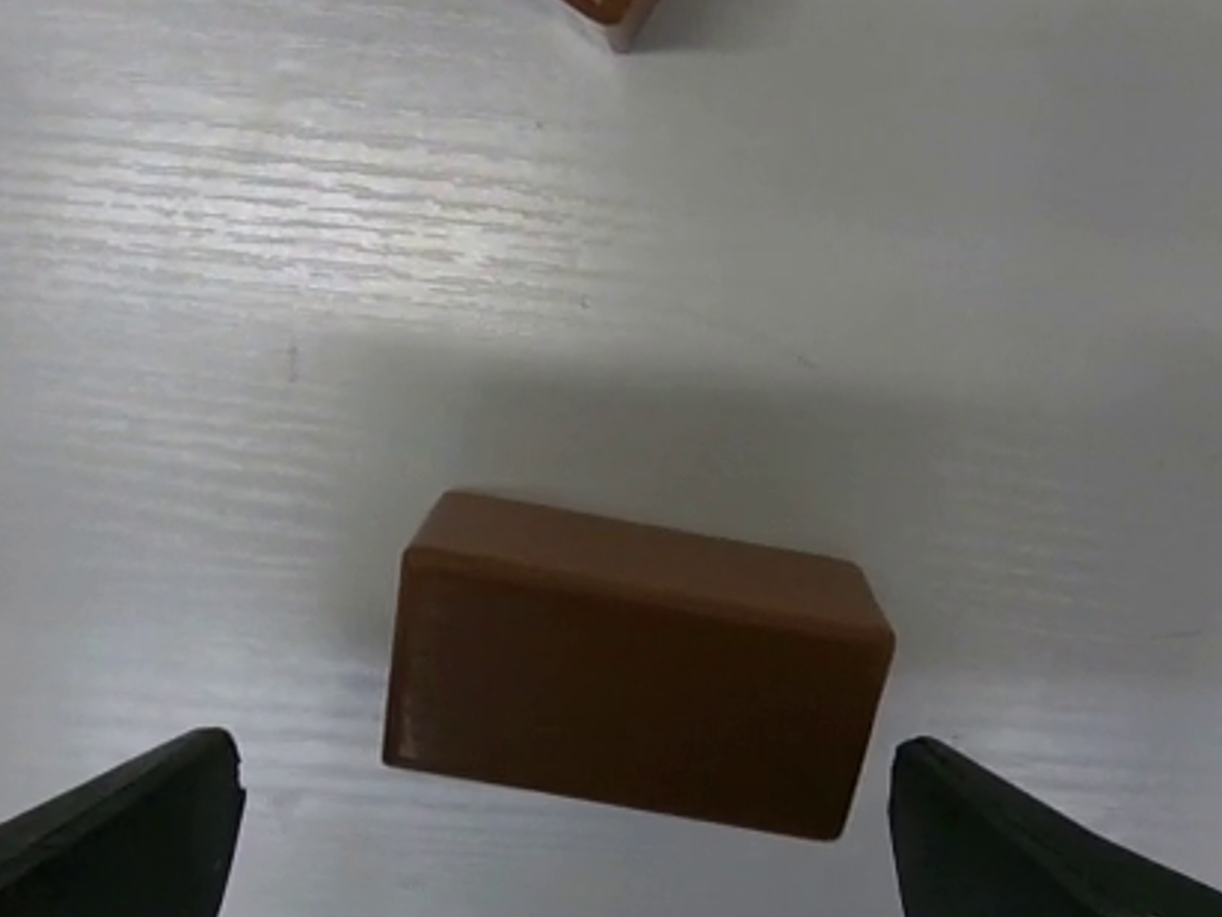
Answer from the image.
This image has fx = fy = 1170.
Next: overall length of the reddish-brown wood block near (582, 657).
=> It measures roughly 5.8 centimetres.
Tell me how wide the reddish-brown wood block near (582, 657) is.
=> Roughly 3.7 centimetres.
